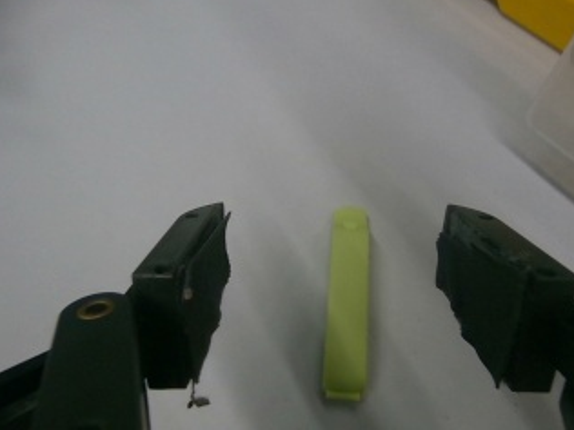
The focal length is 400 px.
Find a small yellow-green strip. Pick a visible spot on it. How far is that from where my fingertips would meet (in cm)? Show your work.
Where the fingertips would meet: pixel (324, 234), depth ≈ 11.2 cm
Small yellow-green strip: pixel (346, 351), depth ≈ 12.2 cm
Ahead = object depth − fingertip depth = 12.2 − 11.2 = 1.0 cm
Right of the fingertips ≈ 0.7 cm
Down from the fingertips ≈ 3.7 cm
Straight-line distance = √(ahead² + right² + down²) = √(1.0² + 0.7² + 3.7²) = 3.9 cm
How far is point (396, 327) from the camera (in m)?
0.13
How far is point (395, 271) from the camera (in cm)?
14.3
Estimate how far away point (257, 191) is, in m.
0.16
